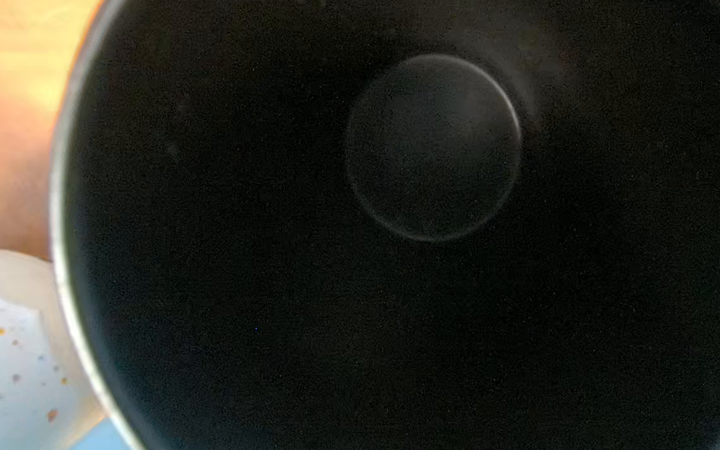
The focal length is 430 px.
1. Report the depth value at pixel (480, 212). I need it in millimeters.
About 140 millimeters from the camera.
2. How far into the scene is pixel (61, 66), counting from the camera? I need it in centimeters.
16.3 centimeters or so.
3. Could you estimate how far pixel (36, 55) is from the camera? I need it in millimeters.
Estimated at 163 millimeters.
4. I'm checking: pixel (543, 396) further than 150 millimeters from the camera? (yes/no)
no
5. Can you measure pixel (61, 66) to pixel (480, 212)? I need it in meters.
That's roughly 0.158 meters.
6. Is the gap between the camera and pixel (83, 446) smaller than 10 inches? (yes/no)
yes
